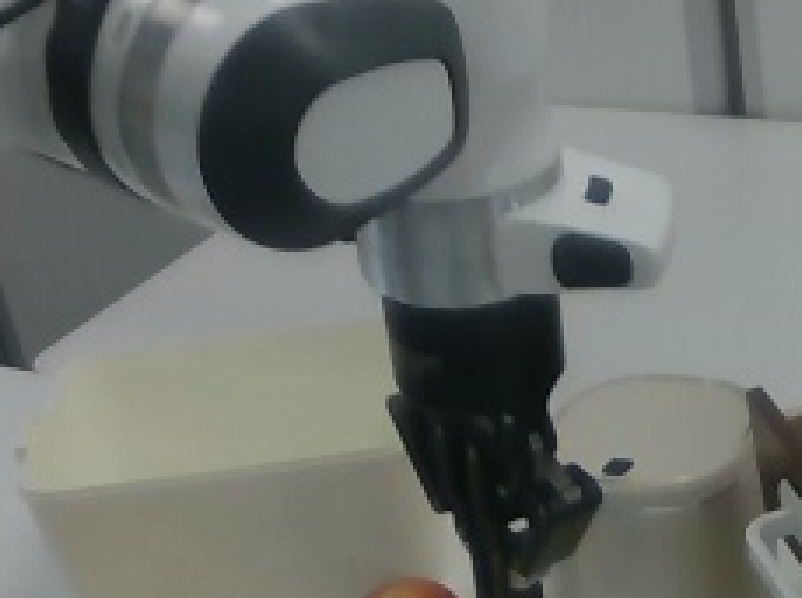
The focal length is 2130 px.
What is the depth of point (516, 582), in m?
0.954
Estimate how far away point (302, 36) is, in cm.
71.9
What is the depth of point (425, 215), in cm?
81.8
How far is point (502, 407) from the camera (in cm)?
88.0
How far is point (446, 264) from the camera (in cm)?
83.1
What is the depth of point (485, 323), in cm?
85.5
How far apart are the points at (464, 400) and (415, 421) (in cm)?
8.7
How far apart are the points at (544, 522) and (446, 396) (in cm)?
6.8
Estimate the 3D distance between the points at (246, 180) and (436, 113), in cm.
7.6
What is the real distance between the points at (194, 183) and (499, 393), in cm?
18.1
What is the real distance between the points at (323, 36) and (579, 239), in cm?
14.6
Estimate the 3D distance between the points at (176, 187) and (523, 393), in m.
0.187
